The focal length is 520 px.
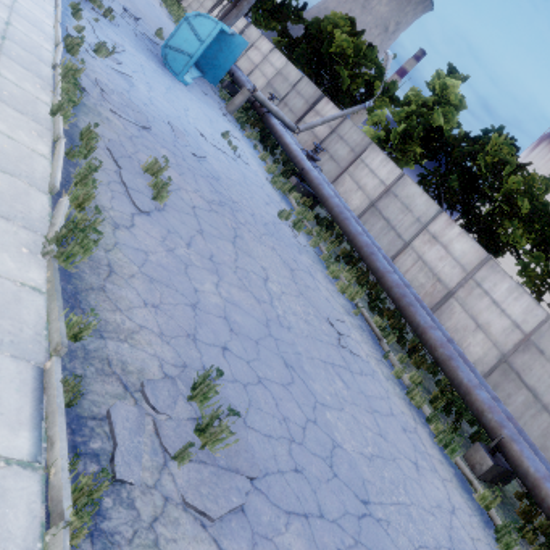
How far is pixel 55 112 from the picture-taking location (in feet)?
29.8

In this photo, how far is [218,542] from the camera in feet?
16.9

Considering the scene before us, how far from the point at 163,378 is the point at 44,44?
29.7 feet

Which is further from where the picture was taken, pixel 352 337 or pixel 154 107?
pixel 154 107

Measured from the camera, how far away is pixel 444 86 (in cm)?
2846

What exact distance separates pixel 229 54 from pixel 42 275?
2198cm

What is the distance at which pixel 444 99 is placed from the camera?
95.1 ft

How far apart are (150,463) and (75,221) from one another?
312 centimetres

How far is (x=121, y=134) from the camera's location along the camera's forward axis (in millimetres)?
11019

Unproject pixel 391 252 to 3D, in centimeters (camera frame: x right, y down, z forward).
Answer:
(455, -95, 1948)

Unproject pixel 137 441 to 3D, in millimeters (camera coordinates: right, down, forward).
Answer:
(-1197, 1468, 5305)

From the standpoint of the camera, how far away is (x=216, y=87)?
2678 cm

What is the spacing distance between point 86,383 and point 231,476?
5.81ft

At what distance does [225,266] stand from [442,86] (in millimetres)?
24062

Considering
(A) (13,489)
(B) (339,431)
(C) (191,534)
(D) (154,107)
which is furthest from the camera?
(D) (154,107)

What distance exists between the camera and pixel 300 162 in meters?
20.6

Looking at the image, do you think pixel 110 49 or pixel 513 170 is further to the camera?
pixel 513 170

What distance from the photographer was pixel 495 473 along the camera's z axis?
38.4ft

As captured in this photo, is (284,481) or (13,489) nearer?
(13,489)

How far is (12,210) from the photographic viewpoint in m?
6.48

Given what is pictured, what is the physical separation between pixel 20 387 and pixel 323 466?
13.4 feet

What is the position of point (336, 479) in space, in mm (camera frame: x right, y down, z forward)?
(893, 2667, 7330)

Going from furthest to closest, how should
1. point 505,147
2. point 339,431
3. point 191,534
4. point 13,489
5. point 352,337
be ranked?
point 505,147 → point 352,337 → point 339,431 → point 191,534 → point 13,489
